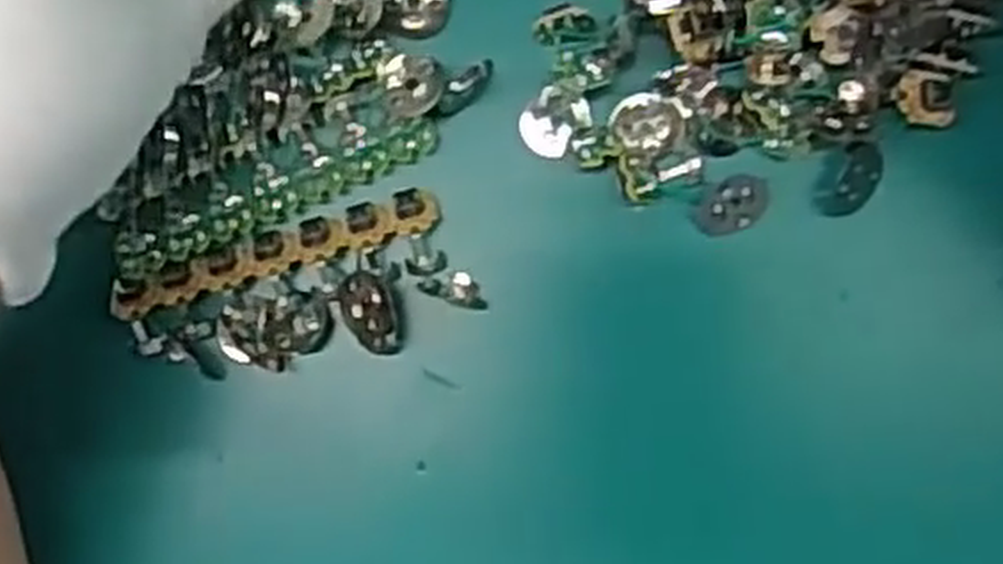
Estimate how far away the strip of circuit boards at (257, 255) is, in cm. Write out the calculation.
Endpoints: (111, 306), (438, 207)
True size ≈ 7.6 cm
Size in the image = √((438 - 111)² + (306 - 207)²) = 342 px
Focal length ≈ 1240 px
Distance = focal length · true size / size in the image = 1240 · 7.6 / 342 = 27.6 cm
